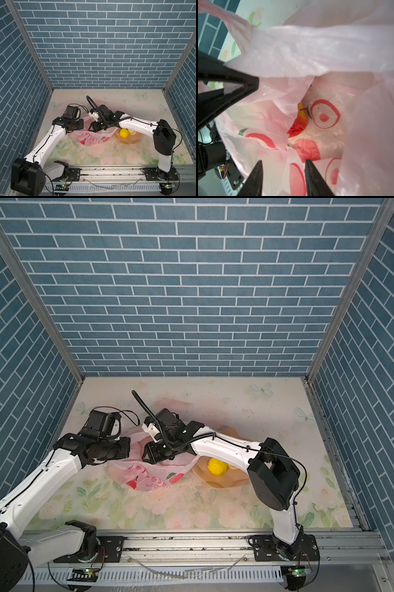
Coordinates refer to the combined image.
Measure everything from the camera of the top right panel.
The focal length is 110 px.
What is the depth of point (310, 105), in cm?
20.9
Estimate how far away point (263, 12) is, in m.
0.293
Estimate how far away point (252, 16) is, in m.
0.318
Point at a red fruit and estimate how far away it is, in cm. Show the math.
Pixel: (299, 122)
Opposite edges: (294, 136), (305, 108)
Apparent span = √((305 − 294)² + (136 − 108)²) = 30 px
True span ≈ 5.4 cm
Distance = focal length × true span / apparent span = 110 × 5.4 / 30 = 19.8 cm
